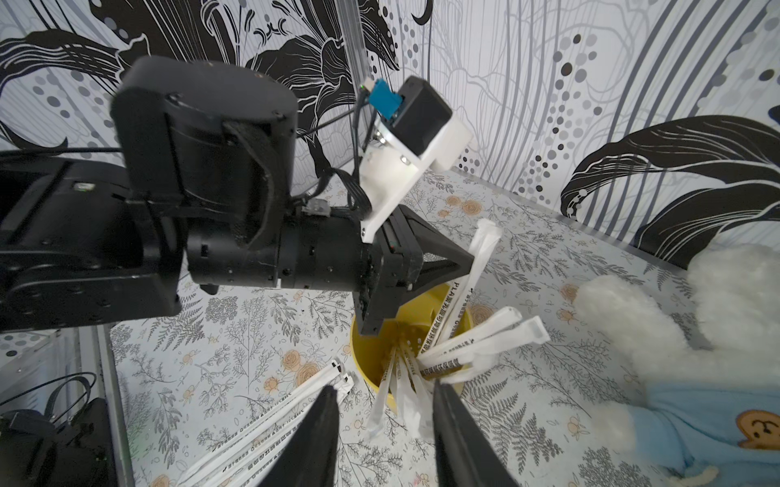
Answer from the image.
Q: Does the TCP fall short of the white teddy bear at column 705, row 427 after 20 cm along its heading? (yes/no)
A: No.
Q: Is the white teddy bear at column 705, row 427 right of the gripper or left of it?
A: Right.
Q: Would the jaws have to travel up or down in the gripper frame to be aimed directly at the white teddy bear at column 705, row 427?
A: Down.
